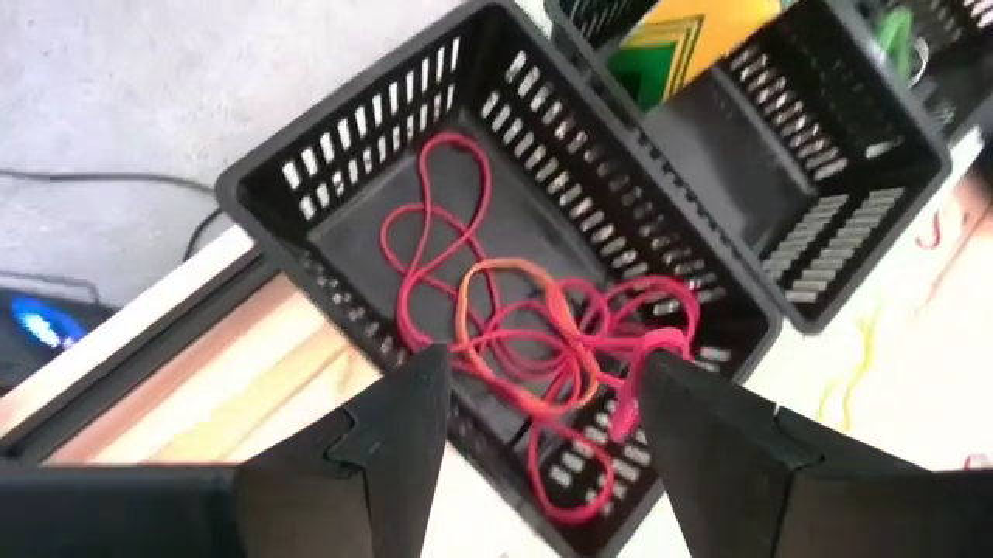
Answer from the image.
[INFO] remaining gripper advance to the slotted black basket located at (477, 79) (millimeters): 109
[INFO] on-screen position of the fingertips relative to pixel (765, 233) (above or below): below
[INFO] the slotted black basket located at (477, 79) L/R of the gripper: left
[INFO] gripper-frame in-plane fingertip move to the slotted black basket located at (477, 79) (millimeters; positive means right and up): (-20, 63)
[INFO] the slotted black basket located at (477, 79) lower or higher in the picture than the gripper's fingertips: higher
